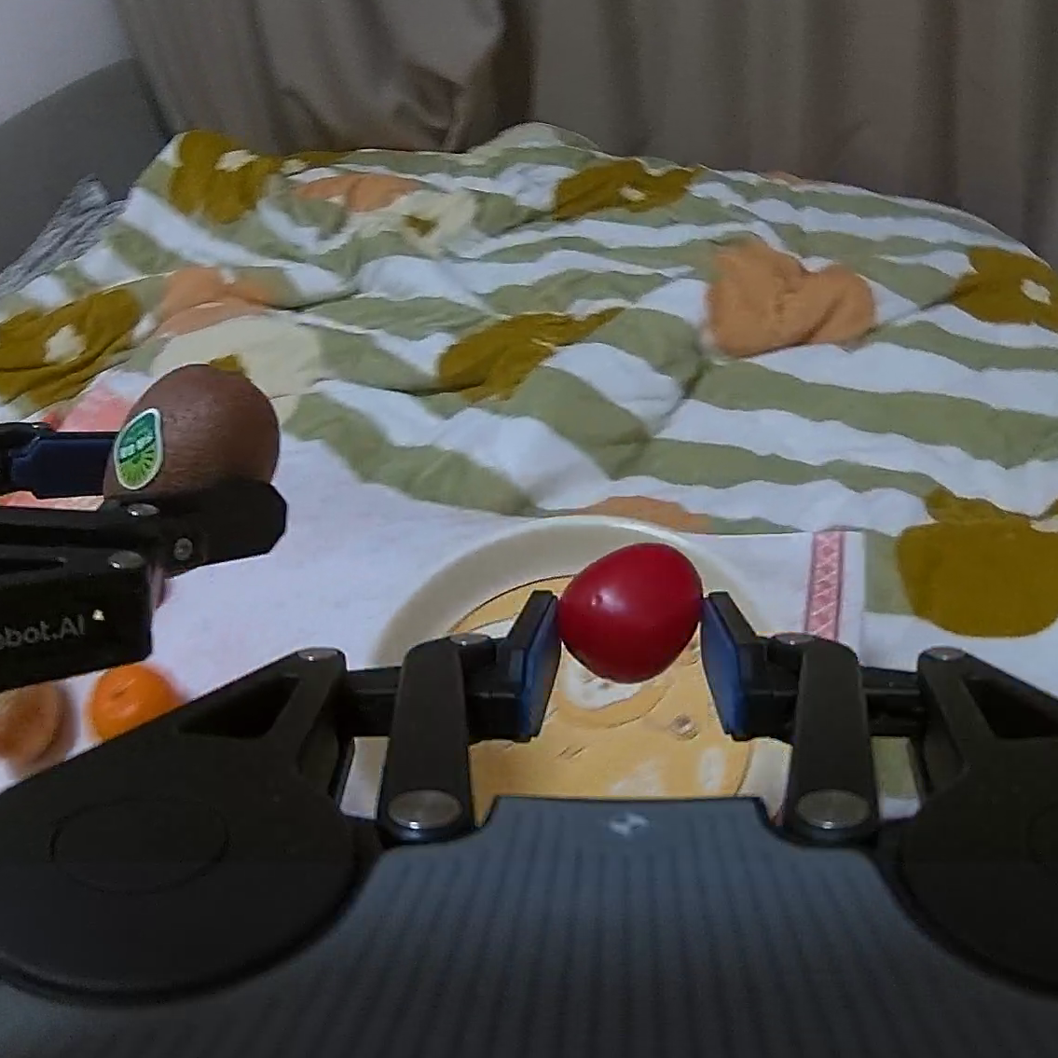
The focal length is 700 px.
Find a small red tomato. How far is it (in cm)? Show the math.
Pixel: (630, 624)
Endpoints: (581, 663), (686, 557)
Size in the image = √((686 − 581)² + (663 − 557)²) = 149 px
True size ≈ 3.1 cm
Depth = focal length × true size ÷ size in the image = 700 × 3.1 ÷ 149 = 14.6 cm
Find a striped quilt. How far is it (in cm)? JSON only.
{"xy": [619, 337], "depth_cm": 76.1}
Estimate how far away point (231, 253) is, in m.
0.973
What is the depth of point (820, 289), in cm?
83.4
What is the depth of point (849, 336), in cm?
80.5
